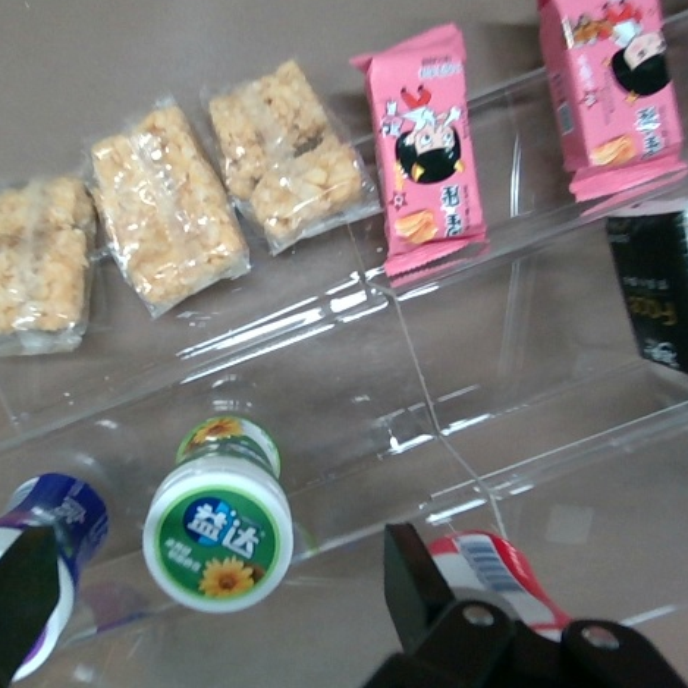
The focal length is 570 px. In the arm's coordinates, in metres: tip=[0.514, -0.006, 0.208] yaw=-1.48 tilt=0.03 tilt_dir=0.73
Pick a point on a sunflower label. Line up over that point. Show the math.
Sunflower label: at (219, 530)
Where the gripper would land: (238, 467)
Offset right in the picture: about -0.007 m
Offset up in the picture: about -0.021 m
Picture right, in the arm's axes = (cos(yaw), sin(yaw)) = (cos(-1.48), sin(-1.48)) = (0.091, -0.996)
Picture up, in the arm's axes = (-sin(yaw), cos(yaw)) = (0.996, 0.091)
Move = offset right * picture right + offset up * picture up = -0.007 * (0.091, -0.996) + (-0.021) * (0.996, 0.091) = (-0.022, 0.005) m
New position = tip + move = (0.514, -0.006) + (-0.022, 0.005) = (0.492, -0.001) m
Length of the move = sqrt((-0.022)^2 + 0.005^2) = 0.023 m
Lined up already (within 0.02 m)? 0.023 >= 0.02, so no
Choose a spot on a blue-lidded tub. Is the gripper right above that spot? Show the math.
Blue-lidded tub: at (56, 506)
Where the gripper would land: (238, 467)
Offset right in the picture: about -0.086 m
Offset up in the picture: about -0.032 m
Picture right, in the arm's axes = (cos(yaw), sin(yaw)) = (cos(-1.48), sin(-1.48)) = (0.091, -0.996)
Picture up, in the arm's axes = (-sin(yaw), cos(yaw)) = (0.996, 0.091)
Move = offset right * picture right + offset up * picture up = -0.086 * (0.091, -0.996) + (-0.032) * (0.996, 0.091) = (-0.040, 0.083) m
New position = tip + move = (0.514, -0.006) + (-0.040, 0.083) = (0.474, 0.077) m
Length of the move = sqrt((-0.040)^2 + 0.083^2) = 0.092 m
Lined up (within 0.02 m)? 0.092 >= 0.02, so no
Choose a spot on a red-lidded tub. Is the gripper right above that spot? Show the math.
Red-lidded tub: at (490, 571)
Where the gripper would land: (238, 467)
Offset right in the picture: about 0.088 m
Offset up in the picture: about -0.034 m
Picture right, in the arm's axes = (cos(yaw), sin(yaw)) = (cos(-1.48), sin(-1.48)) = (0.091, -0.996)
Picture up, in the arm's axes = (-sin(yaw), cos(yaw)) = (0.996, 0.091)
Move = offset right * picture right + offset up * picture up = 0.088 * (0.091, -0.996) + (-0.034) * (0.996, 0.091) = (-0.026, -0.091) m
New position = tip + move = (0.514, -0.006) + (-0.026, -0.091) = (0.488, -0.097) m
Length of the move = sqrt((-0.026)^2 + (-0.091)^2) = 0.095 m
Lined up (within 0.02 m)? 0.095 >= 0.02, so no
